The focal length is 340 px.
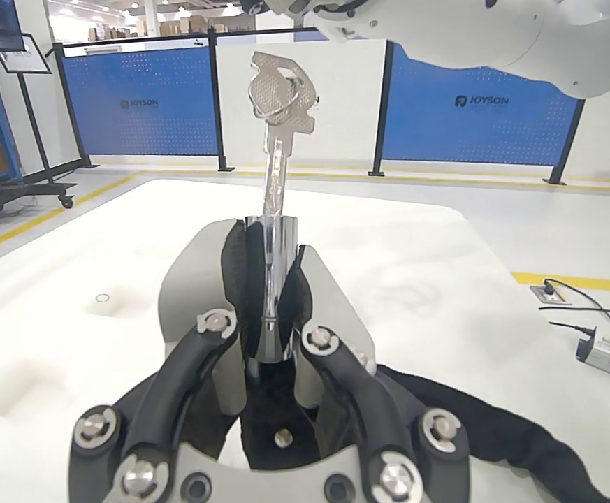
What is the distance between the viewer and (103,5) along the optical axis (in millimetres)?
4116

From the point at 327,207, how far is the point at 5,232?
2.19 metres

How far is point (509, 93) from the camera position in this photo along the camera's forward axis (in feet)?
8.66

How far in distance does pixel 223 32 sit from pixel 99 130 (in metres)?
1.54

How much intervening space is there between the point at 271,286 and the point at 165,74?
11.012 ft

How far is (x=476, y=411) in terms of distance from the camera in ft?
0.70

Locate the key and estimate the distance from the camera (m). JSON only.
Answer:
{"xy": [281, 111], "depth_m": 0.120}

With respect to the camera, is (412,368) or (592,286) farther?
(592,286)

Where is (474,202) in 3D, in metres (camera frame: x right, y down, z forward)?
(1.222, -0.350, 2.517)

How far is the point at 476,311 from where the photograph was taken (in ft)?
1.13

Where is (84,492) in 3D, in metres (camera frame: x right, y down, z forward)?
(-0.041, 0.045, 0.056)

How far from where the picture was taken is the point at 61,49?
2.80m

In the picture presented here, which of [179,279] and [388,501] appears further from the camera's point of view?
[179,279]

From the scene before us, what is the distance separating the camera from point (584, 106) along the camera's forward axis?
110.42 inches

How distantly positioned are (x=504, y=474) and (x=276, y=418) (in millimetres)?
167

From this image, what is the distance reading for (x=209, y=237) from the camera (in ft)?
0.35

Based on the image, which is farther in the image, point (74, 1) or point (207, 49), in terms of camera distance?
point (74, 1)

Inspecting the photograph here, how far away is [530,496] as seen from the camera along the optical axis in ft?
0.60
